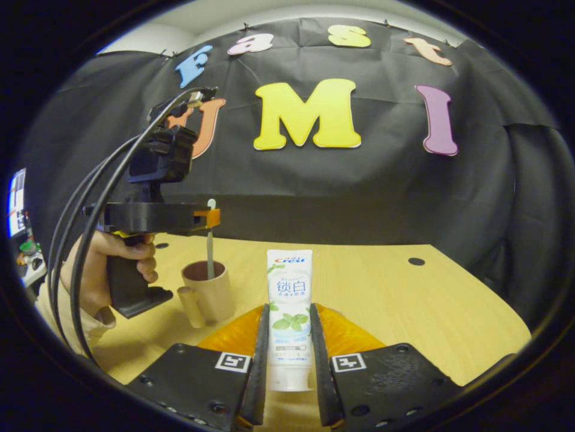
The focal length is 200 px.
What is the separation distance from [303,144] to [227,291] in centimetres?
52.5

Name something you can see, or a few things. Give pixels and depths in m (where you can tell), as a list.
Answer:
- toothbrush (210, 255)
- bench (417, 312): 0.261 m
- cup (206, 291): 0.250 m
- toothpaste (288, 312): 0.114 m

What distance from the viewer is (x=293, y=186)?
608 mm

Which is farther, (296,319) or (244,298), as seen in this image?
(244,298)

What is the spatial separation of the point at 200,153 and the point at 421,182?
31.65 inches

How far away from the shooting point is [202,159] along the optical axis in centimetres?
65.7

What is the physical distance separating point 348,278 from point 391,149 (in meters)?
0.449

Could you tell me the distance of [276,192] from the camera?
24.50 inches

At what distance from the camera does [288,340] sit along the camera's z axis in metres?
0.091

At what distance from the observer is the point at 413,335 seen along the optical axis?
0.674ft

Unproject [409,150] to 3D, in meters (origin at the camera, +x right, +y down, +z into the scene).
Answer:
(0.382, -0.237, 0.481)

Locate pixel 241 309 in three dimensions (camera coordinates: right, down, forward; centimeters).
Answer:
(-9.0, 20.1, 31.8)

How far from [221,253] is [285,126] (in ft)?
1.706

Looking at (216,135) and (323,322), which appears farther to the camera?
(216,135)

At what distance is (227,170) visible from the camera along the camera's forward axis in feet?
2.108

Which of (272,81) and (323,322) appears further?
(272,81)

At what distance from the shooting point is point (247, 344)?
76mm

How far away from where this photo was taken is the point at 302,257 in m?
0.145
